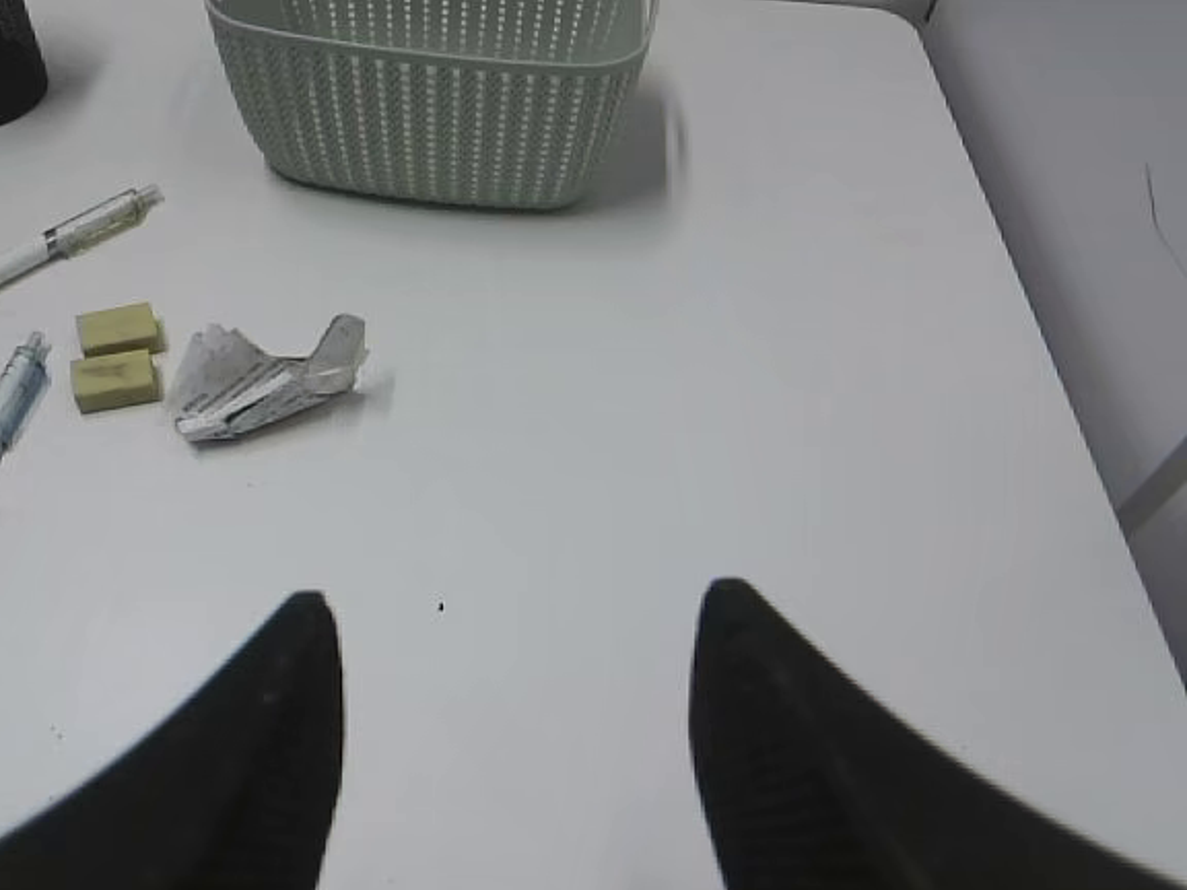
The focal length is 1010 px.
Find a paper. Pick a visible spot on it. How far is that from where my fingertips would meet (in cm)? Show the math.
Where the fingertips would meet: pixel (522, 666), depth ≈ 12.1 cm
Paper: pixel (262, 380), depth ≈ 40.7 cm
Forward = object depth − fingertip depth = 40.7 − 12.1 = 28.6 cm
Right of the fingertips ≈ -10.7 cm
Down from the fingertips ≈ -5.5 cm
Total distance = √(forward² + right² + down²) = √(28.6² + (-10.7)² + (-5.5)²) = 31.0 cm
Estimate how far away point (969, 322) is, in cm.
48.3
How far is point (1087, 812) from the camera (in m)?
0.34
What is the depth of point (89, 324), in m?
0.43
